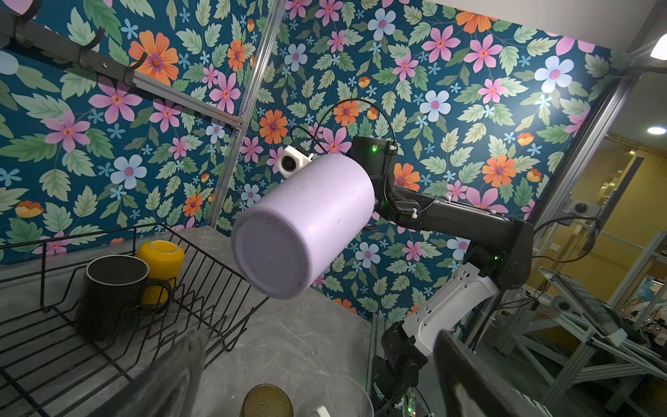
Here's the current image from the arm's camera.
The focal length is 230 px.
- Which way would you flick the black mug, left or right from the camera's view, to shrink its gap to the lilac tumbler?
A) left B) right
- B
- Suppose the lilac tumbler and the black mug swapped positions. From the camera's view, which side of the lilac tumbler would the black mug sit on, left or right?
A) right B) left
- A
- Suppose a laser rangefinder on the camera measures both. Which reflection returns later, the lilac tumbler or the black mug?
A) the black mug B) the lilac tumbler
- A
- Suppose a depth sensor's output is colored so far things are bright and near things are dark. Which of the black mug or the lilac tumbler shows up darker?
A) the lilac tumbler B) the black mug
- A
